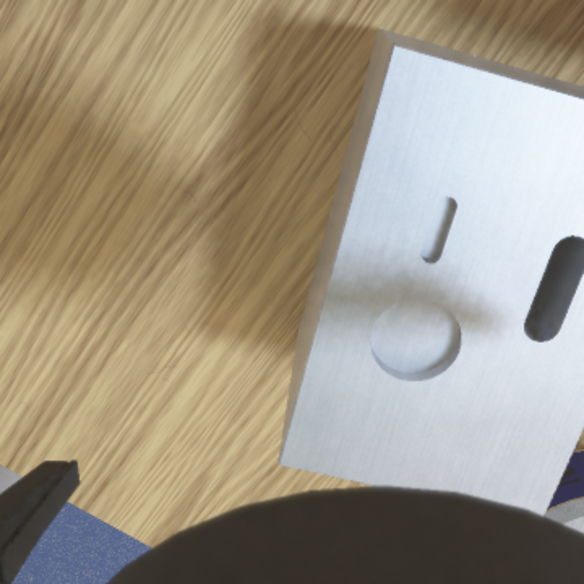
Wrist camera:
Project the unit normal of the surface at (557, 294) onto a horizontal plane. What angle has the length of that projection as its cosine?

0 deg.

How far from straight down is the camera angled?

23 deg.

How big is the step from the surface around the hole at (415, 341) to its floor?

0.2in.

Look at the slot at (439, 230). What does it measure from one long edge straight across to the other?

0.2in.

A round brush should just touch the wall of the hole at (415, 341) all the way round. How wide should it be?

0.9in.

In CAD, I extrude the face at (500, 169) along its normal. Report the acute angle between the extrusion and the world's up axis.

0 deg.

